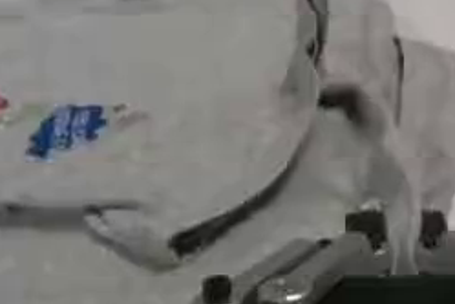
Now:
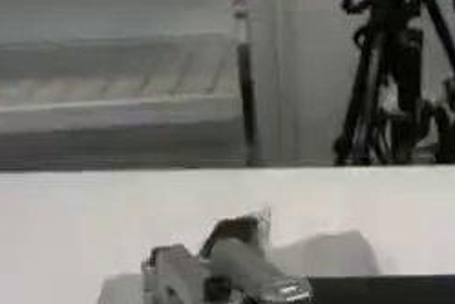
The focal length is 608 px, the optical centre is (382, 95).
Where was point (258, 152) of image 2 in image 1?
out of view
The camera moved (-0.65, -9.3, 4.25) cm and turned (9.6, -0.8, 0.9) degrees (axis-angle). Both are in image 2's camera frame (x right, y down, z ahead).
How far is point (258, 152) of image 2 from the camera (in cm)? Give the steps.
Same point in image 1: out of view, so can't triangulate
Estimated depth ~ 84.3 cm
